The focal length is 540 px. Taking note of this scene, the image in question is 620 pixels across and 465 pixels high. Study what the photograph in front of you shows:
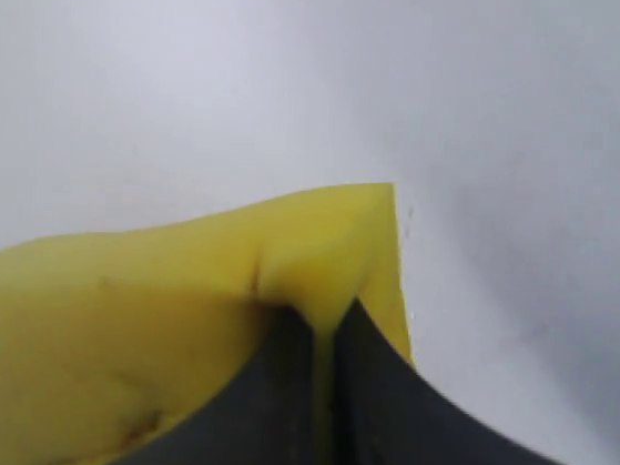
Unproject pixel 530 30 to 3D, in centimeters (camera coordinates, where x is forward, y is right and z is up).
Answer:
(26.2, 10.7, 9.8)

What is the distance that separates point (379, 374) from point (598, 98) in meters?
0.238

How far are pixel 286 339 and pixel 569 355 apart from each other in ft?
0.617

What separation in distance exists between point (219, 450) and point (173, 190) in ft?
0.529

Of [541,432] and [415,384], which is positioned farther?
[541,432]

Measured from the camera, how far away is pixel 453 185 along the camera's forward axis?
244mm

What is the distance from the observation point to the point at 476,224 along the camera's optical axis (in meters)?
0.244

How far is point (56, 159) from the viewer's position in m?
0.206

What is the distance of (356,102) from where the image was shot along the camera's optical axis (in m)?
0.237

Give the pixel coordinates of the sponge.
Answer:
(163, 327)

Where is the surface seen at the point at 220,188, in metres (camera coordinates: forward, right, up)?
(0.219, -0.036, 0.018)

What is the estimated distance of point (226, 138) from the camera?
8.74 inches

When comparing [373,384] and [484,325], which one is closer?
[373,384]

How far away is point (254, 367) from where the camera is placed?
0.094 m

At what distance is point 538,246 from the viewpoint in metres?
0.250

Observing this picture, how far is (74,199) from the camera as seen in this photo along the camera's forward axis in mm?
206

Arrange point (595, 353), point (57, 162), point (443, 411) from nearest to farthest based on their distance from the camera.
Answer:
1. point (443, 411)
2. point (57, 162)
3. point (595, 353)

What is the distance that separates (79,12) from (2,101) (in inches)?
1.78
